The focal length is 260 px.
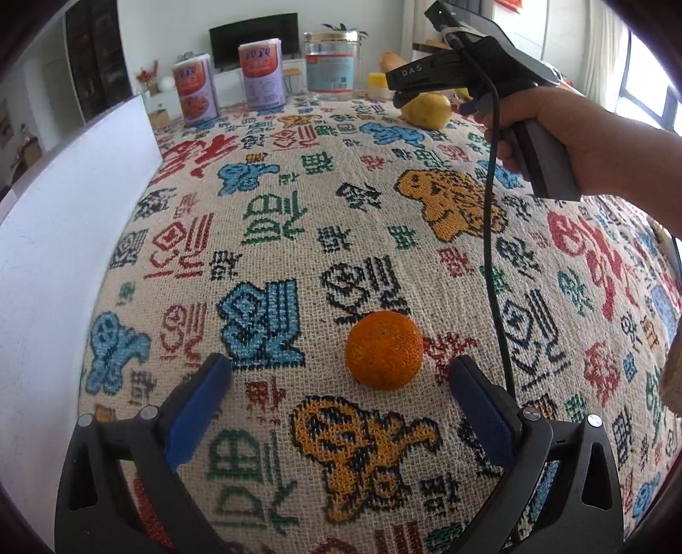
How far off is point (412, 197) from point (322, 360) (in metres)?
0.135

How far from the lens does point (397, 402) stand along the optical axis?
0.100 meters

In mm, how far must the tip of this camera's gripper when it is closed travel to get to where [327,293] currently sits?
30

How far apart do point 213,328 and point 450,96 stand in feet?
1.602

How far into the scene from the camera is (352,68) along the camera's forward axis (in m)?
0.309

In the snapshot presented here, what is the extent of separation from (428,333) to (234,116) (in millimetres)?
401

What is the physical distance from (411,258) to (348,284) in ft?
0.133

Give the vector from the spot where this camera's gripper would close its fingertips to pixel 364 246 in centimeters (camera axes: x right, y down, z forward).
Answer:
(1.6, -5.5, 2.0)

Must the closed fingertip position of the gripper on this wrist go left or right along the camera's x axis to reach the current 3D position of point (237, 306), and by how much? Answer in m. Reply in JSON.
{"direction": "left", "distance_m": 0.052}

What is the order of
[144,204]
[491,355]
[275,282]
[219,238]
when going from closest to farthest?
[491,355] → [275,282] → [219,238] → [144,204]

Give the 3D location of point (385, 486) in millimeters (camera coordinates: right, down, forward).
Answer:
(19, 80, 79)

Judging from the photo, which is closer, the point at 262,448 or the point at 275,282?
the point at 262,448

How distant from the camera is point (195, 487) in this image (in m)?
0.074

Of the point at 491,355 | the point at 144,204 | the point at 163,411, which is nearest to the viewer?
the point at 163,411

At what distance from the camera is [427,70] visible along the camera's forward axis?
0.150m

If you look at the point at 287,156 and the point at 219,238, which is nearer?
the point at 219,238

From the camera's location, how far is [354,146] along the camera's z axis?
0.764 feet

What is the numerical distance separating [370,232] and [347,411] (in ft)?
0.340

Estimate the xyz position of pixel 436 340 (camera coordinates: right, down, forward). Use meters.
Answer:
(0.047, 0.028, 0.116)

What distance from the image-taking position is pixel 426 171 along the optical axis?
0.673 feet

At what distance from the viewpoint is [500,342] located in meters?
0.112

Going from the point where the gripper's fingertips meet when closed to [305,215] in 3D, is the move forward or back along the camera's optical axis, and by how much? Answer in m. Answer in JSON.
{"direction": "forward", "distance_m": 0.041}

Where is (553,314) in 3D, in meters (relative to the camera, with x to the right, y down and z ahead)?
(0.133, 0.020, 0.121)

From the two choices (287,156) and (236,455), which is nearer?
(236,455)

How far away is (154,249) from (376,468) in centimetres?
19.1

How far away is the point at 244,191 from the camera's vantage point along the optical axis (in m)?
0.192

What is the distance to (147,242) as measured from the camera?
16.1cm
